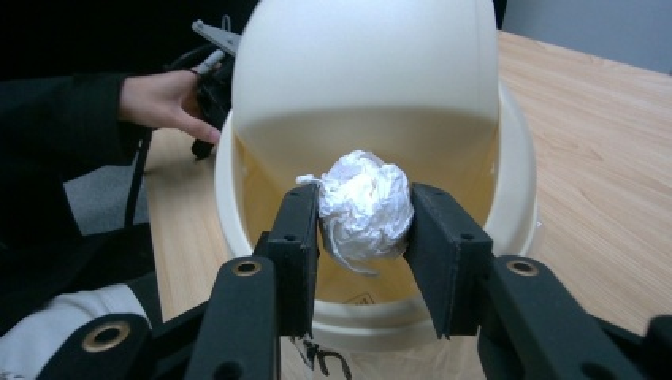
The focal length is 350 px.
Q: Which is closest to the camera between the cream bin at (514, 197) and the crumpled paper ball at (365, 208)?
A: The crumpled paper ball
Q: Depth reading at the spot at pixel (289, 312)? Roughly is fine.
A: 8 cm
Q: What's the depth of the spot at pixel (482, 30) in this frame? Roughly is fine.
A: 10 cm
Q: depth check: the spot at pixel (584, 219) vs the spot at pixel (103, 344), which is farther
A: The spot at pixel (584, 219)
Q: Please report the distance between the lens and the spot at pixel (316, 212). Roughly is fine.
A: 9 cm
